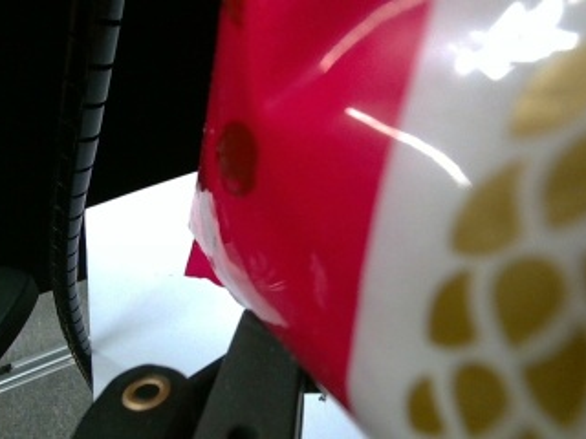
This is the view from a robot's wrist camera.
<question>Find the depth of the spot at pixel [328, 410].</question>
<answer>approximately 18 centimeters</answer>
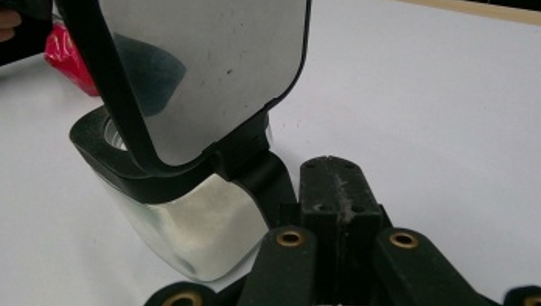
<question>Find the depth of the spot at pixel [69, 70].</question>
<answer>approximately 36 centimeters</answer>
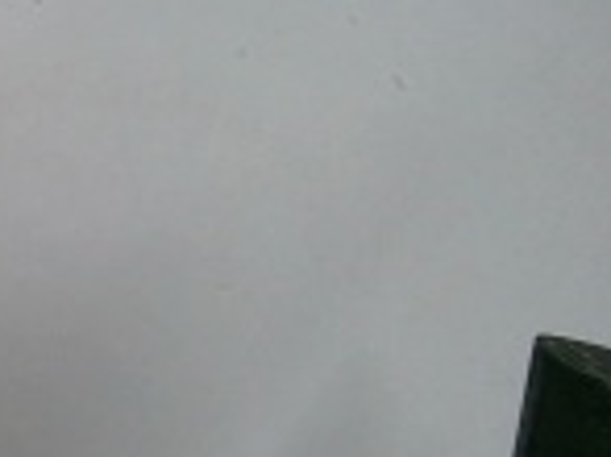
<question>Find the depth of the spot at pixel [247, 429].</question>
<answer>approximately 15 centimeters</answer>
